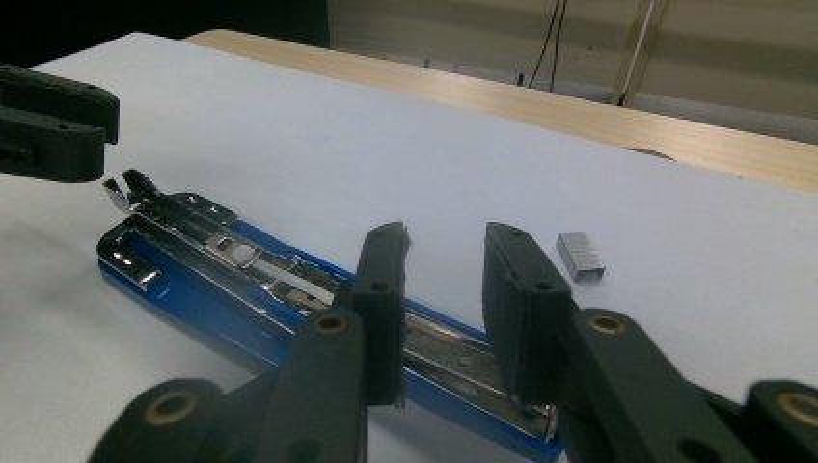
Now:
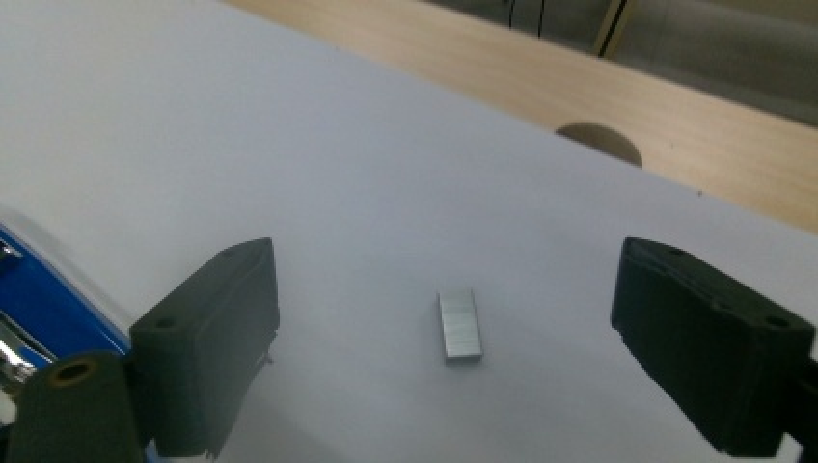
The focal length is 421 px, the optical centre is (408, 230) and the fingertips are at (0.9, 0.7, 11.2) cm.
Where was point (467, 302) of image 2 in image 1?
[582, 238]
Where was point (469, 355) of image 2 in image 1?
[595, 269]
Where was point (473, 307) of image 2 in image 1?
[588, 241]
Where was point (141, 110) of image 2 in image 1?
[297, 143]
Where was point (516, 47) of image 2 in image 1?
[562, 103]
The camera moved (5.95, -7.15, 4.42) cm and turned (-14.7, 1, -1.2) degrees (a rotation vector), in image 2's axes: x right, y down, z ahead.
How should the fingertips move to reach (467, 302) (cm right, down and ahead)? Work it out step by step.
In image 1: (582, 238)
Lens distortion: small
With the camera's turn undone = (582, 238) rotated by (14.7, -1, 1.2) degrees = (579, 132)
Shift in y = 132 - 302 = -170 px
Pixels from centre = 132 - 230 = -98 px
Depth = (focal length * move down - pixels from centre * move ahead) / shift = (421 * (-7.15) - (-98) * 4.42) / (-170) = (-3010.15 - (-433.16)) / (-170) = -2576.99 / (-170) = 15.2 cm
Right of the camera = (x - centre x) * depth / focal length = (467 - 408) * 15.2 / 421 = 2.1 cm
Down from the camera = (y - centre y) * depth / focal length = (302 - 230) * 15.2 / 421 = 2.6 cm
From the fingertips = (right, down, depth) - fingertips = (2.1, 2.6, 15.2) - (0.9, 0.7, 11.2) = (1.2, 1.9, 4.0) cm
If I closed now, would that point be between the fingertips? no
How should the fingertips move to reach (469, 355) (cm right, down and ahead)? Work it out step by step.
In image 1: (595, 269)
Lens distortion: small
With the camera's turn undone = (595, 269) rotated by (14.7, -1, 1.2) degrees = (588, 164)
Shift in y = 164 - 355 = -191 px
Pixels from centre = 164 - 230 = -66 px
Depth = (focal length * move down - pixels from centre * move ahead) / shift = (421 * (-7.15) - (-66) * 4.42) / (-191) = (-3010.15 - (-291.72)) / (-191) = -2718.43 / (-191) = 14.2 cm
Right of the camera = (x - centre x) * depth / focal length = (469 - 408) * 14.2 / 421 = 2.1 cm
Down from the camera = (y - centre y) * depth / focal length = (355 - 230) * 14.2 / 421 = 4.2 cm
From the fingertips = (right, down, depth) - fingertips = (2.1, 4.2, 14.2) - (0.9, 0.7, 11.2) = (1.2, 3.5, 3.0) cm
If I closed now, would that point be between the fingertips? no
